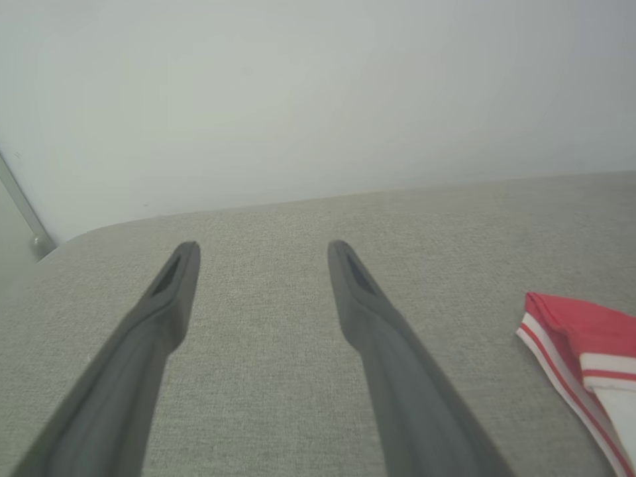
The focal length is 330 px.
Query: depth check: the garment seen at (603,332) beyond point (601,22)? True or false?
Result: False
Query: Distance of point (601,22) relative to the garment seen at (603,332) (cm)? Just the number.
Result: 56.3
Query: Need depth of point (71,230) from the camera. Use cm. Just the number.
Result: 69.3
